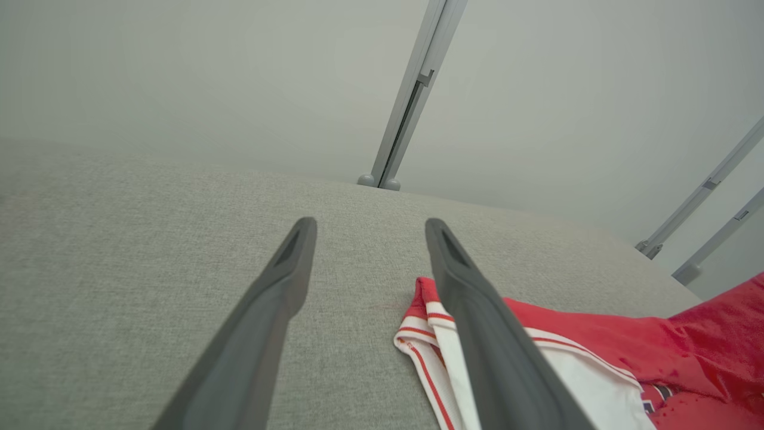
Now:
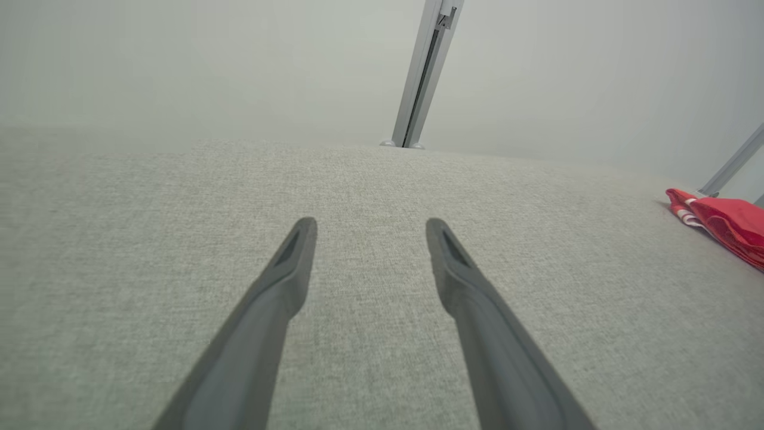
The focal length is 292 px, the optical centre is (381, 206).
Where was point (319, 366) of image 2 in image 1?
[288, 355]
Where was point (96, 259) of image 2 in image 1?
[127, 267]
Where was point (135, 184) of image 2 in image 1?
[153, 208]
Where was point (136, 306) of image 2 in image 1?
[159, 304]
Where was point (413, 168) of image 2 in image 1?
[380, 210]
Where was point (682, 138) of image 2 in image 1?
[628, 194]
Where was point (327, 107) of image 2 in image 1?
[315, 141]
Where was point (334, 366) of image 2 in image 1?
[298, 356]
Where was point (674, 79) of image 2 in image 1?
[620, 144]
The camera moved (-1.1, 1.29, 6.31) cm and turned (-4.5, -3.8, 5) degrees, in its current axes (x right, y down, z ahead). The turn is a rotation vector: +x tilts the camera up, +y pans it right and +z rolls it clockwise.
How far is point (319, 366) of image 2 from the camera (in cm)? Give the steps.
Same point in image 1: (288, 355)
Lens distortion: small
With the camera's turn undone = (288, 355) rotated by (4.5, 3.8, -5) degrees = (323, 331)
Disparity in y = 331 - 366 = -35 px
Pixels from centre = 331 - 206 = 125 px
Depth = (focal length · move down - pixels from centre · move ahead) / disparity = (292 · 1.29 - 125 · 6.31) / (-35) = (376.68 - 788.75) / (-35) = -412.07 / (-35) = 11.8 cm
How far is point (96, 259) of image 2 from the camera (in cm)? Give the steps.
Same point in image 1: (127, 267)
Lens distortion: too large to triangulate
Depth by eye ≈ 13.8 cm
